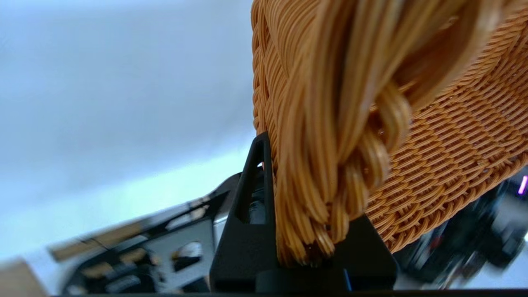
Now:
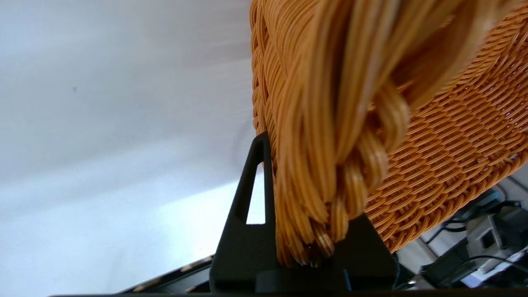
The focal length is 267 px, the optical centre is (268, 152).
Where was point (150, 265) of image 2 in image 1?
[142, 200]
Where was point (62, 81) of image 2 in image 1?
[112, 13]
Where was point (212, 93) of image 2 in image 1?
[197, 39]
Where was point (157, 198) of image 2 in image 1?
[155, 123]
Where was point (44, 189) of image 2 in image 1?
[82, 94]
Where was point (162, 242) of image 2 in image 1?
[154, 173]
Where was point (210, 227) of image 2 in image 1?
[192, 166]
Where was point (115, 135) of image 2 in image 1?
[135, 59]
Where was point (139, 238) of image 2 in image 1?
[138, 163]
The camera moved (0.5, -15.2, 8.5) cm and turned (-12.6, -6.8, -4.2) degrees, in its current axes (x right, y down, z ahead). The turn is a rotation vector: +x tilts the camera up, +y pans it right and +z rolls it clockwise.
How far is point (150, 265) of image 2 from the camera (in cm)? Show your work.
Match in image 1: (142, 200)
Lens distortion: small
With the camera's turn undone = (142, 200) rotated by (12.6, 6.8, 4.2) degrees = (179, 132)
Disparity in y = 132 − 265 = -133 px
Pixels from centre = 132 − 152 = -20 px
Depth = (focal length × move down − pixels from centre × move ahead) / disparity = (267 × (-15.2) − (-20) × 8.5) / (-133) = (-4058.4 − (-170)) / (-133) = -3888.4 / (-133) = 29.2 cm
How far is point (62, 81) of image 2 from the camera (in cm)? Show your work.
Match in image 1: (112, 13)
Lens distortion: small
With the camera's turn undone = (112, 13) rotated by (12.6, 6.8, 4.2) degrees = (145, -72)
Disparity in y = -72 − 81 = -153 px
Pixels from centre = -72 − 152 = -224 px
Depth = (focal length × move down − pixels from centre × move ahead) / disparity = (267 × (-15.2) − (-224) × 8.5) / (-153) = (-4058.4 − (-1904)) / (-153) = -2154.4 / (-153) = 14.1 cm
